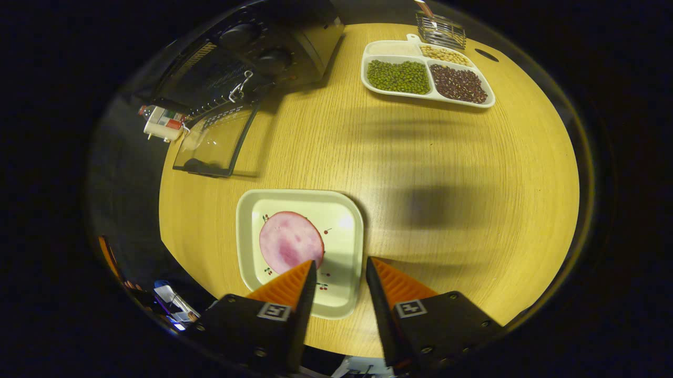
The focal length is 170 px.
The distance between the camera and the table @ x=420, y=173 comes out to 14.8 cm.
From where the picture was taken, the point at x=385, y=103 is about 16.3 cm away.
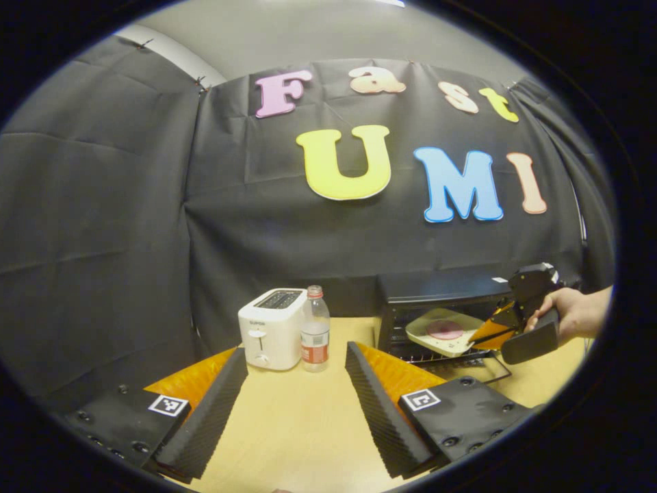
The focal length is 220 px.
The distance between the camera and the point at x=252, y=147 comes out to 81.1 cm.
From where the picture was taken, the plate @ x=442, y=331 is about 43.2 cm away.
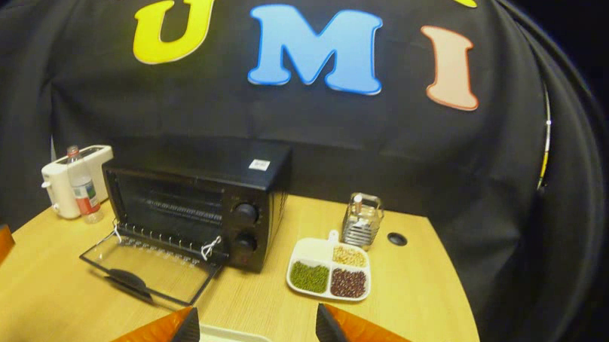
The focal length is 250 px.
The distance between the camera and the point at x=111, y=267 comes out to 32.7 cm.
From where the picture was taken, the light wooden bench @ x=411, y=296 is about 41.2 cm away.
